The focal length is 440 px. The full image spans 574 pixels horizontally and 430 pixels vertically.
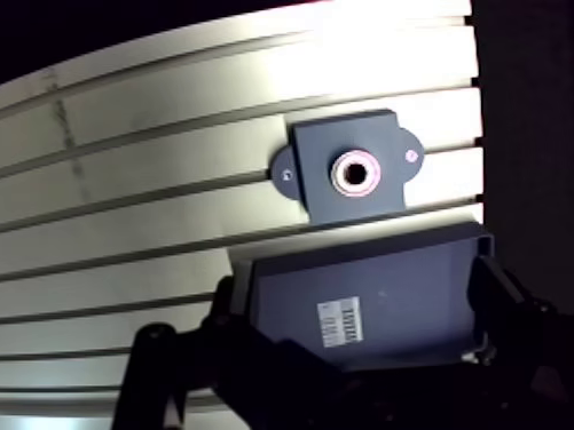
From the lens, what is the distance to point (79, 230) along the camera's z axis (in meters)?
0.349

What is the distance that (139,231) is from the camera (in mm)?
351

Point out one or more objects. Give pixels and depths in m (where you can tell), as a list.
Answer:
- housing [315, 194]: 0.318 m
- white barcode label [341, 323]: 0.384 m
- metal ring [353, 173]
- tray [413, 280]: 0.371 m
- slotted table [92, 172]: 0.330 m

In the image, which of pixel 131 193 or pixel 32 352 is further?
pixel 32 352

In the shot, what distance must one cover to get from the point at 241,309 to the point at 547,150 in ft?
4.942

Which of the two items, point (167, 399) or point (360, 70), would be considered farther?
point (360, 70)

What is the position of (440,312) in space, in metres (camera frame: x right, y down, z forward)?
(0.142, 0.091, 0.384)

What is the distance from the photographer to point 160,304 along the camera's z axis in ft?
1.253

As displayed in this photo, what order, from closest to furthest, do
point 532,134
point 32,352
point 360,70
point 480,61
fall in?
point 360,70
point 32,352
point 480,61
point 532,134

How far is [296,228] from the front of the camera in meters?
0.363

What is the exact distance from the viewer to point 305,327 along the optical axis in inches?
15.11

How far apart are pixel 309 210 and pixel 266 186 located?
42 mm

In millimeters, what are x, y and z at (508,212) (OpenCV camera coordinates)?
(767, -11, 1390)

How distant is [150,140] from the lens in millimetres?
323

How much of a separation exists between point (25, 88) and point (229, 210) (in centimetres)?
20.0

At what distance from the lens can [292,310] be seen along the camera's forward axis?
14.85 inches

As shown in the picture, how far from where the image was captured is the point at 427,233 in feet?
1.155

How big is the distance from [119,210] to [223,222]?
0.088 metres
